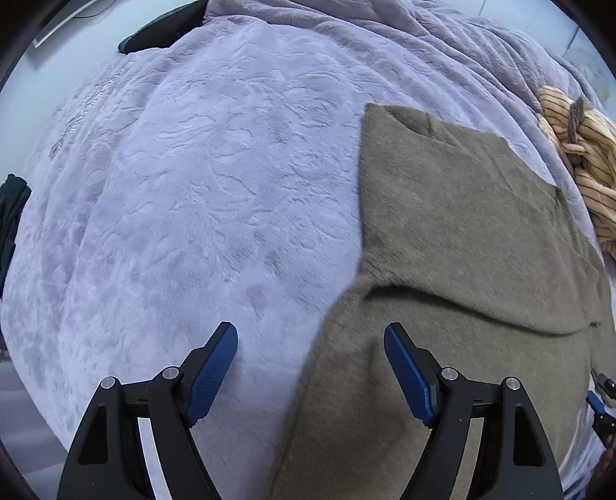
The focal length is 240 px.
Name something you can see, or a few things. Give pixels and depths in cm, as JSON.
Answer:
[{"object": "lilac blanket", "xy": [192, 192], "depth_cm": 16.5}]

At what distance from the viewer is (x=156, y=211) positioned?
0.16 m

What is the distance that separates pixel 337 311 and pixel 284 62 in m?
0.28

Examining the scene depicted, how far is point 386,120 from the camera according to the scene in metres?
0.17

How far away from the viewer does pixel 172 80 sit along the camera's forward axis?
0.663ft

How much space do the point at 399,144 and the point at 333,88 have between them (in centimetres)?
10.7

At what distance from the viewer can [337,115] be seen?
0.19 meters

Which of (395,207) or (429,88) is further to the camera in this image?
(429,88)

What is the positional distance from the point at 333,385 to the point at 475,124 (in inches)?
12.34

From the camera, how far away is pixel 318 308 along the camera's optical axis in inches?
6.02

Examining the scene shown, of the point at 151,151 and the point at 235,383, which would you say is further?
the point at 151,151

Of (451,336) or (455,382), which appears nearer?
(455,382)

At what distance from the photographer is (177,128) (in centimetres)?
18.2

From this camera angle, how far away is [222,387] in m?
0.13

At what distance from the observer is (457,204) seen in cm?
15.1

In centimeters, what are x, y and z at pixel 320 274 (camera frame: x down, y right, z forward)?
(1.0, 0.7, 15.8)

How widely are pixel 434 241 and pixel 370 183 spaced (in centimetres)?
6.0

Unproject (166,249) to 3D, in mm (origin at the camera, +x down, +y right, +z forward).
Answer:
(-8, -108, 155)
